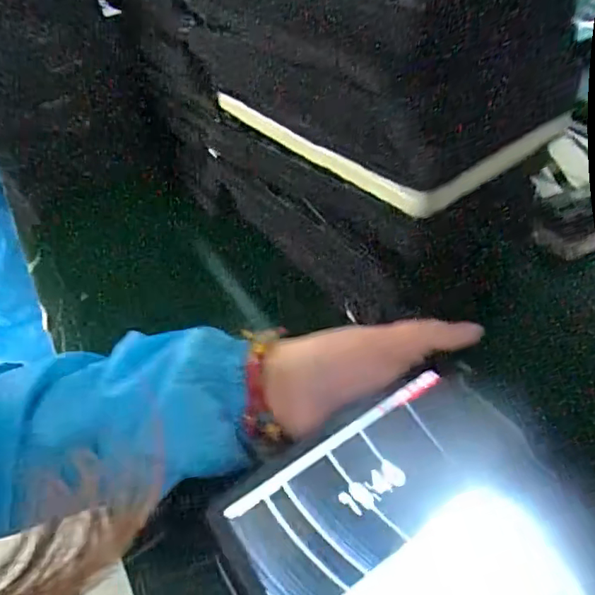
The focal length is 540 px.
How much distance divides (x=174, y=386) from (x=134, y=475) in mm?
54

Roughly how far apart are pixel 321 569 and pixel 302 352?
0.354 feet

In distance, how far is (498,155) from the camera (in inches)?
13.40

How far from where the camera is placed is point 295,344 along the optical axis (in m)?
0.30

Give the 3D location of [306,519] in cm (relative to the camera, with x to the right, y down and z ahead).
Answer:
(0.4, 10.9, 26.2)

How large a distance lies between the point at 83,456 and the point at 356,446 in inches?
5.73

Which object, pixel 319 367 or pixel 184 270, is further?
pixel 184 270

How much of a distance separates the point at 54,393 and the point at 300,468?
0.14 meters

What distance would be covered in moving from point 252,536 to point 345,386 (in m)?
0.09

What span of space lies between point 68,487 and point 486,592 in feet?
0.70

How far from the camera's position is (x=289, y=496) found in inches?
10.53

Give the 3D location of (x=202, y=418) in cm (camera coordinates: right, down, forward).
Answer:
(-5.1, 6.5, 28.5)

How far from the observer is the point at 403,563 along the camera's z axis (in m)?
0.25

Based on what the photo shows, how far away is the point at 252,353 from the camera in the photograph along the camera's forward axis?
298mm

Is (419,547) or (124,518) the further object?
(124,518)

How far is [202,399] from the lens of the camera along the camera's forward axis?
285mm

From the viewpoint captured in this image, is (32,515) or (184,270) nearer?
(32,515)

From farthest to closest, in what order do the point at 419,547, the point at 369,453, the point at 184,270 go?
the point at 184,270, the point at 369,453, the point at 419,547

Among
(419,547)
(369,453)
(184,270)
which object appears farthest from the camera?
(184,270)

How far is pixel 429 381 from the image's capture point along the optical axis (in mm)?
296

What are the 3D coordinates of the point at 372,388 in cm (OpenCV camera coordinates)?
(4.2, 5.1, 29.9)

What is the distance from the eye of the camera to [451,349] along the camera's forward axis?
290 mm

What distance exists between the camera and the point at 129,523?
0.29m
